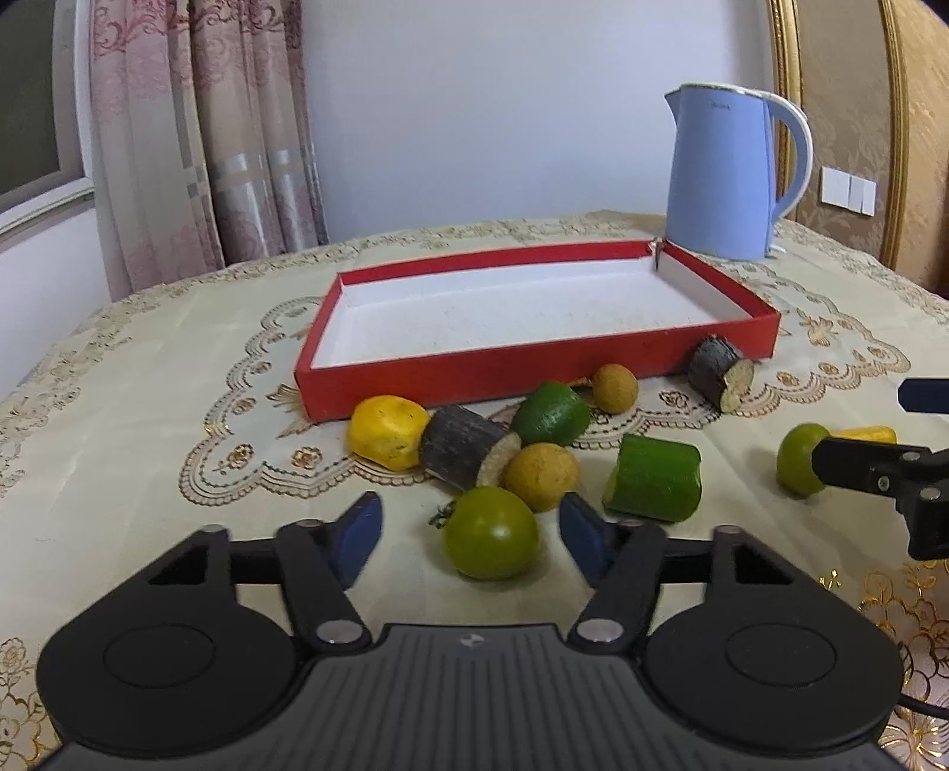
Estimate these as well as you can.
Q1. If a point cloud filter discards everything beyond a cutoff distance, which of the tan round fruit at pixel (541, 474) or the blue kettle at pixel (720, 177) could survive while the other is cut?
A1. the tan round fruit

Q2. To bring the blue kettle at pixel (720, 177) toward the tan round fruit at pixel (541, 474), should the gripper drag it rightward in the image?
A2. no

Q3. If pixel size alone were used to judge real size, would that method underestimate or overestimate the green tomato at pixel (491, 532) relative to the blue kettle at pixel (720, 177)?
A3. overestimate

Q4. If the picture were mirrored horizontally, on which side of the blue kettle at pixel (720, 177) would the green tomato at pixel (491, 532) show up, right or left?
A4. right

